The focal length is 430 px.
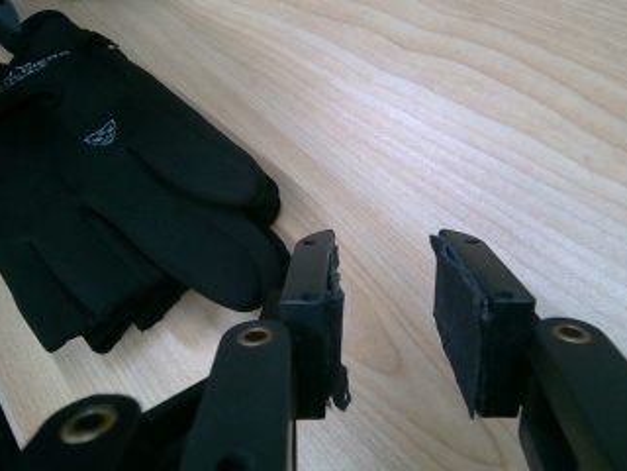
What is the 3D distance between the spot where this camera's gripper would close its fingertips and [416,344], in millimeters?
48

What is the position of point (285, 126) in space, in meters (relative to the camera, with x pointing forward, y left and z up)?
(0.199, 0.013, 0.050)

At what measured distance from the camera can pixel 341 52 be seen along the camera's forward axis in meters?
0.208

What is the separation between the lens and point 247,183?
15.9 centimetres

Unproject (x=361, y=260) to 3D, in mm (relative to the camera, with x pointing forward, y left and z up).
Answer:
(162, -19, -9)

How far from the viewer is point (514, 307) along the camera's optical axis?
6.7 cm

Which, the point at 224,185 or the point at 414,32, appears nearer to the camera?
the point at 224,185

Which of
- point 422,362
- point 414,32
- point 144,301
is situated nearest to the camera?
point 422,362

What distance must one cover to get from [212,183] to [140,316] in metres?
0.058

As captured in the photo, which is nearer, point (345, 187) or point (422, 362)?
point (422, 362)

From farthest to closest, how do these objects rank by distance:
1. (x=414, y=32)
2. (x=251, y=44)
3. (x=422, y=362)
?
1. (x=251, y=44)
2. (x=414, y=32)
3. (x=422, y=362)

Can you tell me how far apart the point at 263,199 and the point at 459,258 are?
95 millimetres

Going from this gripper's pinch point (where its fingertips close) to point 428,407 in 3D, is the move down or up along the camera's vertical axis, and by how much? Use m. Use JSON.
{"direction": "down", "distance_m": 0.049}

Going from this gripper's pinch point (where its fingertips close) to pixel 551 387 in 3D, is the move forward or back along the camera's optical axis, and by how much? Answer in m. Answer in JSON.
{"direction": "back", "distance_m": 0.052}

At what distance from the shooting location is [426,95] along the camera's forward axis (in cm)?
18.4

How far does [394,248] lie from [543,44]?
0.114 metres

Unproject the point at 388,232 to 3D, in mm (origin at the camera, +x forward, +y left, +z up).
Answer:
(163, -29, 1)

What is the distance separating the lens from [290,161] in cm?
19.0

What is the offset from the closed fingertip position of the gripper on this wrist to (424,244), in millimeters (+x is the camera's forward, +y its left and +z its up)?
(46, -23, 3)

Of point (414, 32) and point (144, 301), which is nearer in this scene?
point (144, 301)

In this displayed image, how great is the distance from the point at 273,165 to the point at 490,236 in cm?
9.7

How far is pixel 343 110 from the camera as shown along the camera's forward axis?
193 millimetres

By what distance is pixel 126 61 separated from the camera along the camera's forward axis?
0.723ft

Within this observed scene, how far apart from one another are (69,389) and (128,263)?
0.189 feet

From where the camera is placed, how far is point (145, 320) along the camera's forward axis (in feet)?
0.548

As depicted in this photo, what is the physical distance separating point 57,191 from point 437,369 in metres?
0.162

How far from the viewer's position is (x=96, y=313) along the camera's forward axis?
15.1 centimetres
